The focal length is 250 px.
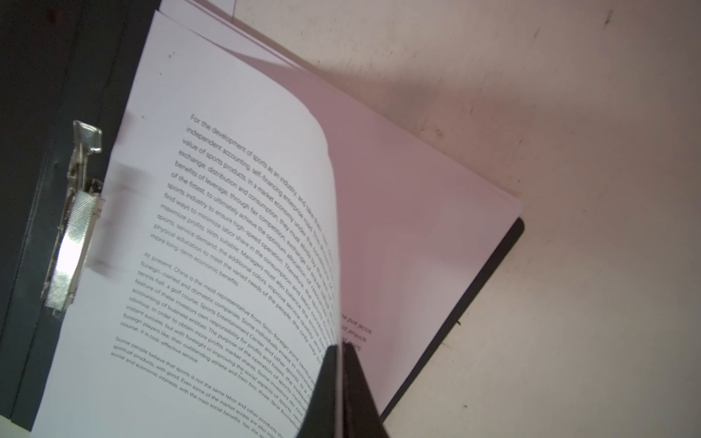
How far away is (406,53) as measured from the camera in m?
0.12

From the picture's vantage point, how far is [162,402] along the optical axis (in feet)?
0.57

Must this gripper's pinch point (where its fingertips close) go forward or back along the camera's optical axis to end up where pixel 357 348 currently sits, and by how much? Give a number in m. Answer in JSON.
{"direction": "forward", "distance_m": 0.062}

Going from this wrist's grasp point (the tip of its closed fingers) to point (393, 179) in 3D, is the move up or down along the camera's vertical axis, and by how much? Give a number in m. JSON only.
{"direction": "up", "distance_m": 0.071}

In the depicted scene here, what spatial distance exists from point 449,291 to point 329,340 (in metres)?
0.08

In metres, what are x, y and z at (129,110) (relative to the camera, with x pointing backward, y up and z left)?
(-0.135, 0.056, 0.115)

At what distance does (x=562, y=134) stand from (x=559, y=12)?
0.05 meters

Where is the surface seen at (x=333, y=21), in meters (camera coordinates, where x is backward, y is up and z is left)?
(-0.122, 0.092, 0.002)

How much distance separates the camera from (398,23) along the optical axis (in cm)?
12.1

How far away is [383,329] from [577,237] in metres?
0.12

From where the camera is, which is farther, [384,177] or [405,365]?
[405,365]

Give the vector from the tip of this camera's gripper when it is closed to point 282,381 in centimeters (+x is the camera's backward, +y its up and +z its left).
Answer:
(-7.0, -5.2, 3.6)

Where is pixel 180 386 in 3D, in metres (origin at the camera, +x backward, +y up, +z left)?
(-0.171, -0.109, 0.109)

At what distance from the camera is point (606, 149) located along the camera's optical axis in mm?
126

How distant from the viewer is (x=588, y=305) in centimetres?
14.1

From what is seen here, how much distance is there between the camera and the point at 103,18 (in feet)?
0.42

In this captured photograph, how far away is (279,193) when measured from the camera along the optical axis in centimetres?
14.0

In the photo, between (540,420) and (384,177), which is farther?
(540,420)

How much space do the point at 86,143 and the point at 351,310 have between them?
0.588 feet

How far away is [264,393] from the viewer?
167 mm

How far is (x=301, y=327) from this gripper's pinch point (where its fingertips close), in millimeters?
67

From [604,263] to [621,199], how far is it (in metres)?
0.03

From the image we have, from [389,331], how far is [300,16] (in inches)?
6.73

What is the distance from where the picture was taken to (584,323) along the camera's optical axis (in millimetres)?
144
